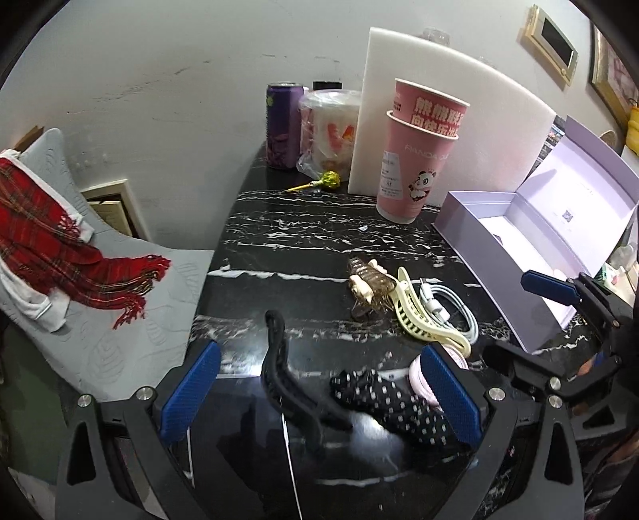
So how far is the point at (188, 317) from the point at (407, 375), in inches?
19.2in.
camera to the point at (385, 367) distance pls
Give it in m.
0.182m.
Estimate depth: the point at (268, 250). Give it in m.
0.255m.
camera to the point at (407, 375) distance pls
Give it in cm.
17.9cm.
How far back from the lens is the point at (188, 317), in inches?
19.5in.
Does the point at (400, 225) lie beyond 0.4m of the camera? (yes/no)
No.
